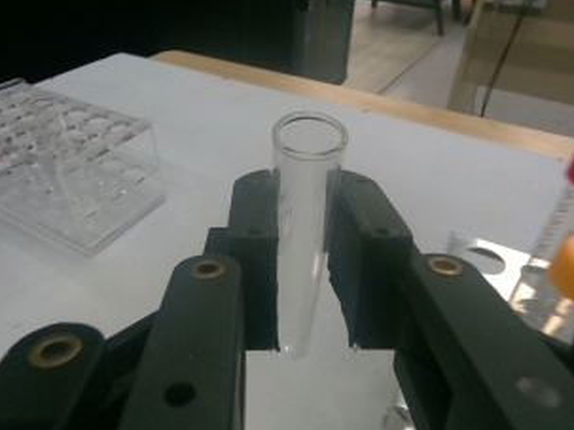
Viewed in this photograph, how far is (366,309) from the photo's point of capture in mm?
82

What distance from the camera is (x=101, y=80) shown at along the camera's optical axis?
0.541m

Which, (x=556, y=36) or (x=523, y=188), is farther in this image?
(x=556, y=36)

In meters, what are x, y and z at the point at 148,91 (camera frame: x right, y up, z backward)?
(-0.176, 0.157, -0.514)

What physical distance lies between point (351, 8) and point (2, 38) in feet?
5.140

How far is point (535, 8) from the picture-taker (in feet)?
4.139

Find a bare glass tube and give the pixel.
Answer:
(304, 218)

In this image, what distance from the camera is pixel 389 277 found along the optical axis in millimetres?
79

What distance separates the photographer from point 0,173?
31.4 cm

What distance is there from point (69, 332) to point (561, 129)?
2240 mm

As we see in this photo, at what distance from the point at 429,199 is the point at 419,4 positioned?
10.562 ft

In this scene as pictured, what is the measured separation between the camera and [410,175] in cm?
37.9

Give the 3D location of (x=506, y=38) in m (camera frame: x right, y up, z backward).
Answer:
(0.706, 0.568, -1.337)

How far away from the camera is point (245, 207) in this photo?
0.285 ft

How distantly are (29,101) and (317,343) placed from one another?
0.293 meters

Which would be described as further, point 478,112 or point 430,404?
point 478,112

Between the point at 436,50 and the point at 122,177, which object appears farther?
the point at 436,50

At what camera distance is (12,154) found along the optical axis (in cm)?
26.4
